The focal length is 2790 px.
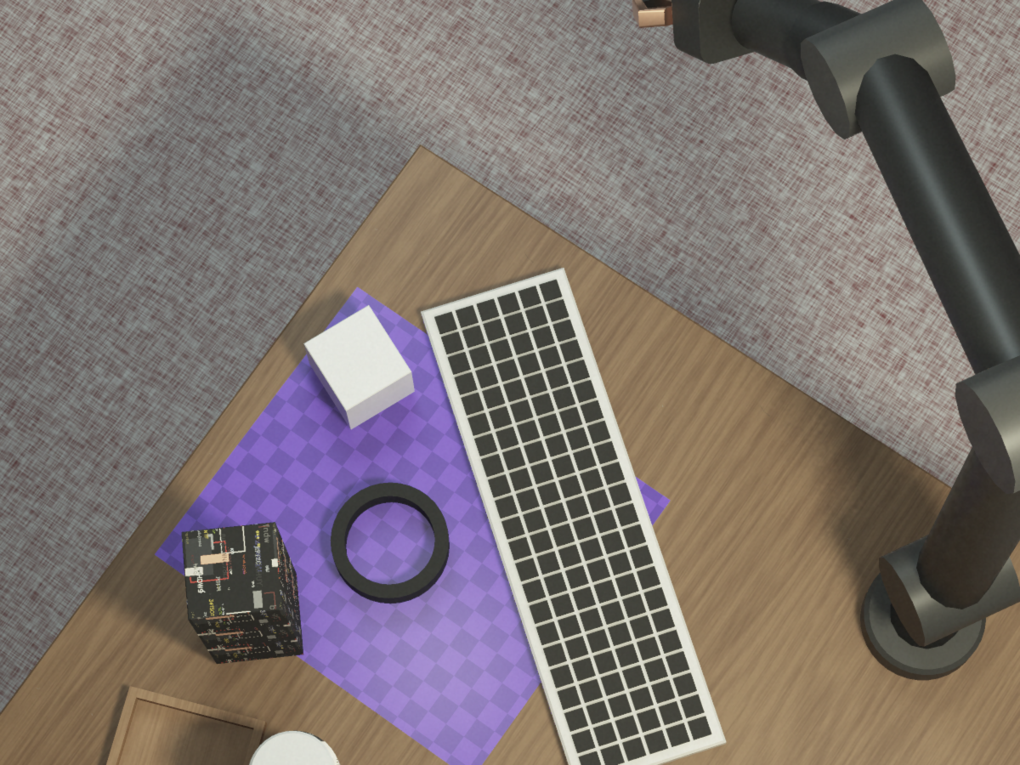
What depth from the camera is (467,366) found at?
239.2 cm

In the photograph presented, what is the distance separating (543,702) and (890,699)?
290 mm

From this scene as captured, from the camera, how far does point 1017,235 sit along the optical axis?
10.146 feet

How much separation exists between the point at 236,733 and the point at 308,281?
864 millimetres

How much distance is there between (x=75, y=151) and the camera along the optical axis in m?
3.131

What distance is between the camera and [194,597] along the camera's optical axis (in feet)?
7.068

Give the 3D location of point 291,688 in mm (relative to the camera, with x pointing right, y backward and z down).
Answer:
(-183, -2335, 257)

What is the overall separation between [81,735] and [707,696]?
52.3cm

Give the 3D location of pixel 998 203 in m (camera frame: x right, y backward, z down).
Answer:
(0.543, -3.103, -0.199)

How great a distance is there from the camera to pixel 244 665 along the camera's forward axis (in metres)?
2.341

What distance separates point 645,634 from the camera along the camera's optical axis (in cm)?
232.8

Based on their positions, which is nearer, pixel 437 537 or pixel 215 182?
pixel 437 537

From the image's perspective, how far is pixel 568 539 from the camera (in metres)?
2.350

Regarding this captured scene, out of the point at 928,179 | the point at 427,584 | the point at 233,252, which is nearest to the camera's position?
the point at 928,179

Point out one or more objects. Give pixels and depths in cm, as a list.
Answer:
- box (359, 367): 234.5 cm

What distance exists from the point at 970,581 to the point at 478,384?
517 millimetres

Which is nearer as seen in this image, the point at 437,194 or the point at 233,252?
the point at 437,194

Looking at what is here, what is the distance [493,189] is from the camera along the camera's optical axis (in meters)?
3.113
